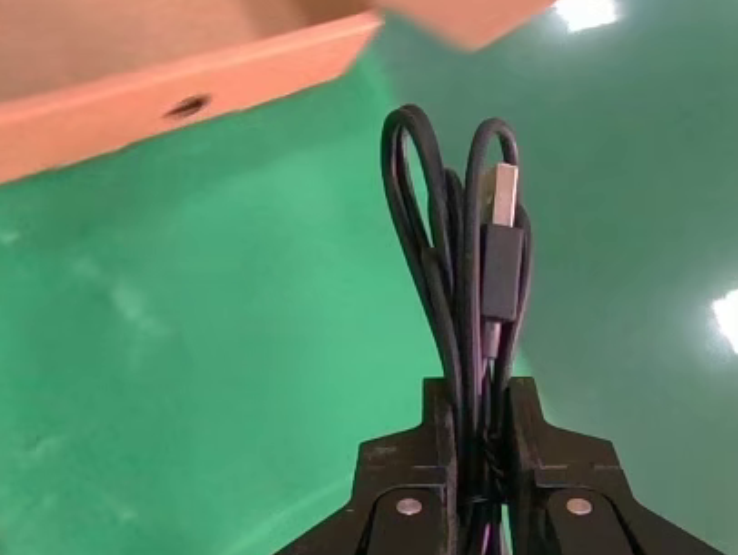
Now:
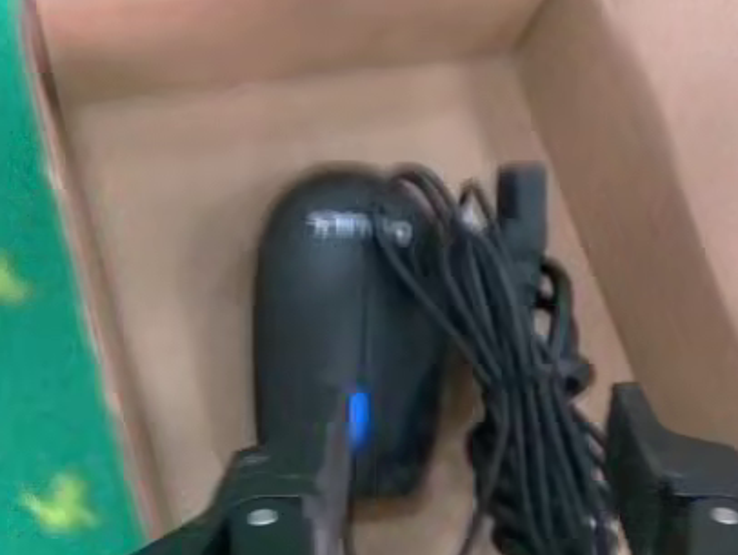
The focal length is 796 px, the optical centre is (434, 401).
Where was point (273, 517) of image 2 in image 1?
on the gripper
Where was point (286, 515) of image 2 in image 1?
on the gripper
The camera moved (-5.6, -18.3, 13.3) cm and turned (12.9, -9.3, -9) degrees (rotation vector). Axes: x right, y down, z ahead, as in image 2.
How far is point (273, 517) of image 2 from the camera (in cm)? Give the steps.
Same point in image 1: it moves with the camera, so can't triangulate
Depth by eye: about 11.8 cm
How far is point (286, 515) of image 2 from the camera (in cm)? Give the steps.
Same point in image 1: it moves with the camera, so can't triangulate
Depth by eye: about 11.8 cm
